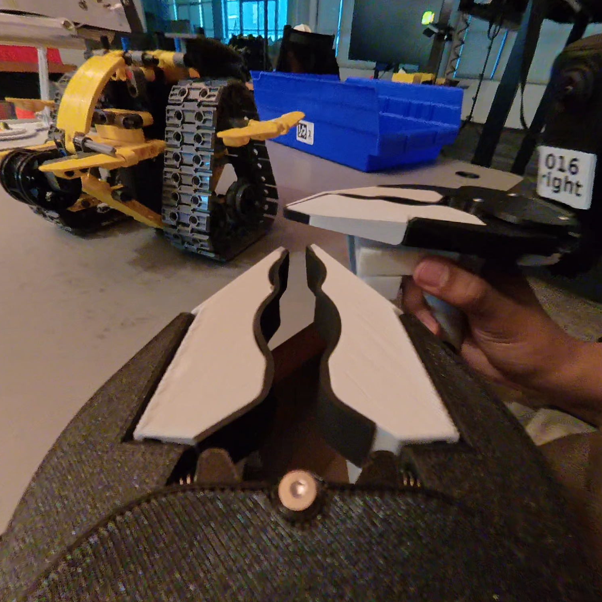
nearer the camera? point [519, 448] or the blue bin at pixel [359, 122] Point [519, 448]
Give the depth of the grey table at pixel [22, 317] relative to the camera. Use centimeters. 17.4 centimetres
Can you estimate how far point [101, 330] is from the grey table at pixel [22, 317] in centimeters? 4.5 centimetres
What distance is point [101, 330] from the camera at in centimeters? 17.0 centimetres
